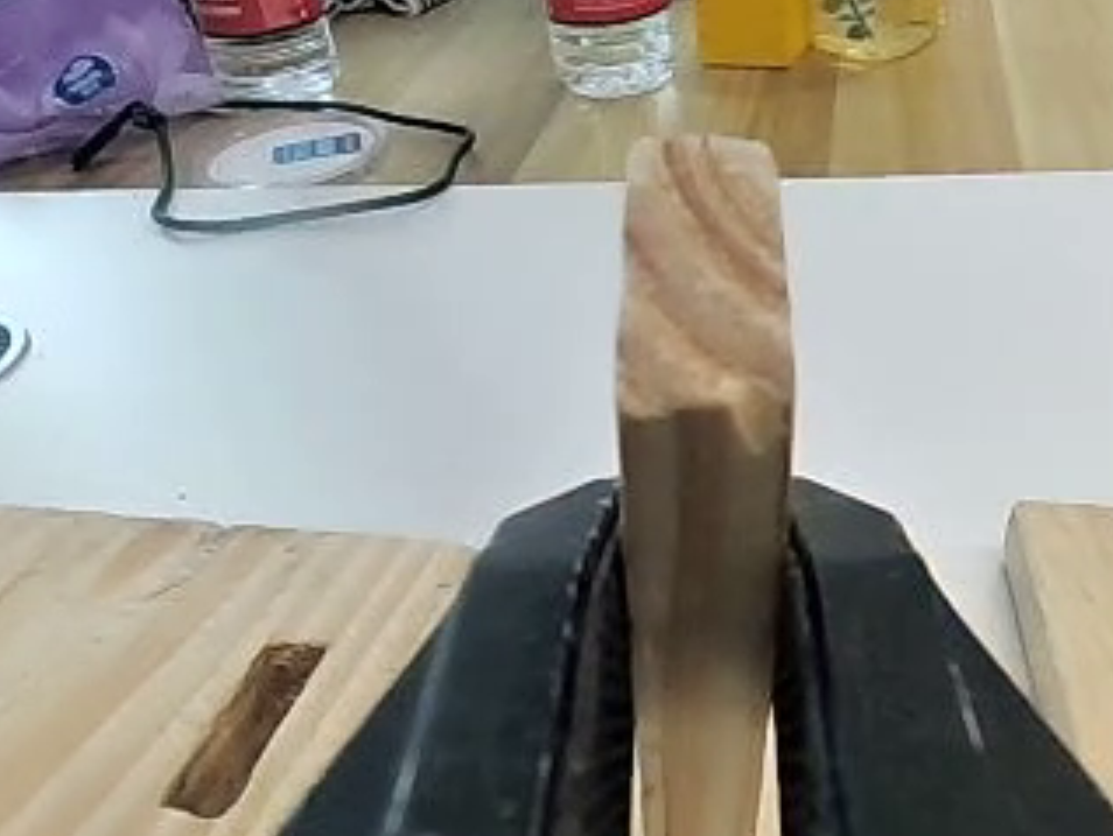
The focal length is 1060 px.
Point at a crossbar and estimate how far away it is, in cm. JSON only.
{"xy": [698, 390], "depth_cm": 7.3}
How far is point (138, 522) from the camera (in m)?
0.240
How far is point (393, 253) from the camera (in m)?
0.385
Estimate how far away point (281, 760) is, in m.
0.187
